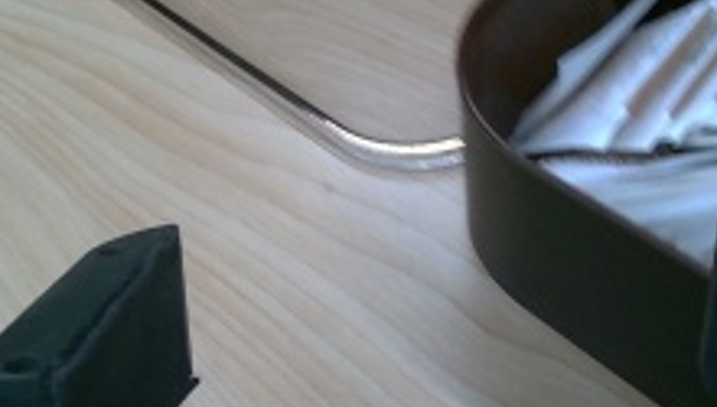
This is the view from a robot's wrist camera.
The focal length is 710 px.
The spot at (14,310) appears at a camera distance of 8.6 inches.
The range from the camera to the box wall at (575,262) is 6.2 inches.
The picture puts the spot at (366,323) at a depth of 7.8 inches.
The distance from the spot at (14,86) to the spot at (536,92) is 8.0 inches.
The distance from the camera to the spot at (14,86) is 11.1 inches.
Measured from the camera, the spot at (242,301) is 8.2 inches away.
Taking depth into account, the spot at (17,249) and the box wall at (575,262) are 6.9 inches apart.
